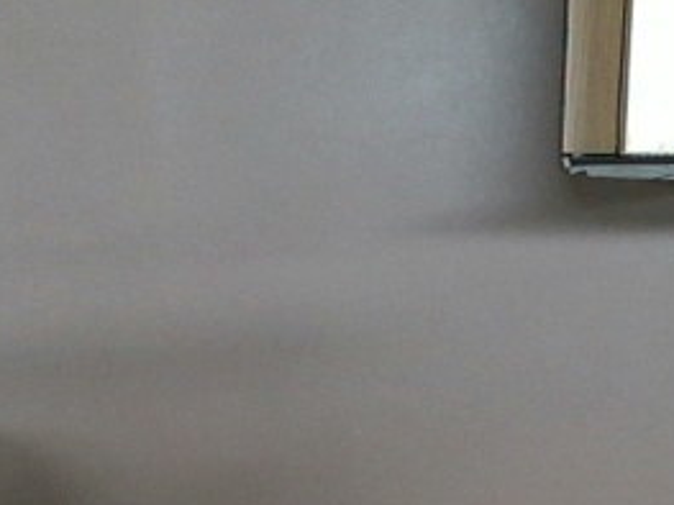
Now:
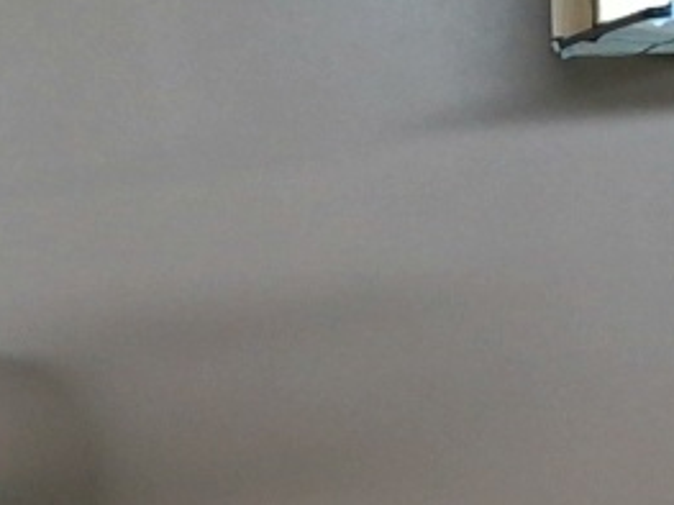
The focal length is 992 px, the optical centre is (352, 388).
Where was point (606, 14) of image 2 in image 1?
[632, 147]
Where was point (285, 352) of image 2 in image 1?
[270, 444]
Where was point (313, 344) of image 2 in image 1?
[299, 438]
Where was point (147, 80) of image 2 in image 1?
[150, 161]
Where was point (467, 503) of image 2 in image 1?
out of view
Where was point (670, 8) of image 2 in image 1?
out of view
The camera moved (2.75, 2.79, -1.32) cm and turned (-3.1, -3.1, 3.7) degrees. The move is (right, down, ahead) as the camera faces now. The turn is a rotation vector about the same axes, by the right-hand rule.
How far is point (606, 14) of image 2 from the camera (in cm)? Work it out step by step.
Same point in image 1: (632, 147)
Lens distortion: small
With the camera's turn undone = (632, 147) rotated by (3.1, 3.1, -3.7) degrees = (677, 65)
Shift in x = 677 - 606 = 71 px
Pixels from centre = 677 - 352 = 325 px
Depth = (focal length * move right - pixels from centre * move ahead) / shift = (992 * 2.75 - 325 * (-1.32)) / 71 = (2728 - (-429)) / 71 = 3157 / 71 = 44.5 cm
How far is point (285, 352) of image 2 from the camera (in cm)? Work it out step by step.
Same point in image 1: (270, 444)
Lens distortion: small
With the camera's turn undone = (270, 444) rotated by (3.1, 3.1, -3.7) degrees = (326, 394)
Shift in y = 394 - 352 = 42 px
Pixels from centre = 394 - 388 = 6 px
Depth = (focal length * move down - pixels from centre * move ahead) / shift = (992 * 2.79 - 6 * (-1.32)) / 42 = (2767.68 - (-7.92)) / 42 = 2775.6 / 42 = 66.1 cm
